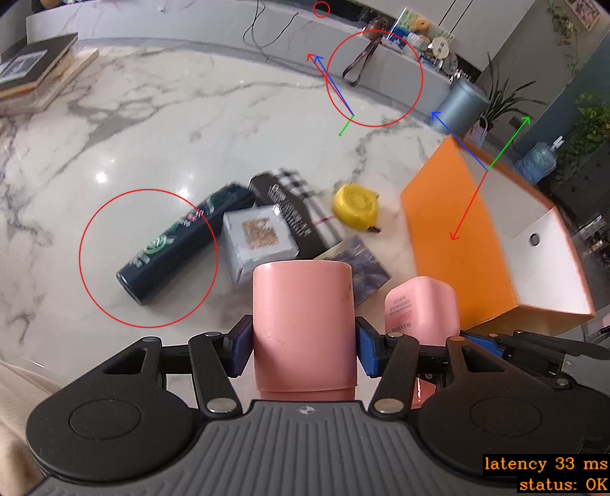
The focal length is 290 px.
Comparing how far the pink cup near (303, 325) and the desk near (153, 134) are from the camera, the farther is the desk.
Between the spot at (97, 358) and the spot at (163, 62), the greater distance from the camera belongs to the spot at (163, 62).
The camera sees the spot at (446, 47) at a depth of 133.0 centimetres.
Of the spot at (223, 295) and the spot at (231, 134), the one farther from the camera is the spot at (231, 134).
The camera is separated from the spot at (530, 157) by 185.7 centimetres.
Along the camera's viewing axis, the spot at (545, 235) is 37.7 centimetres out.
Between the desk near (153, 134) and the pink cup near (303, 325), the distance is 30.9 centimetres.
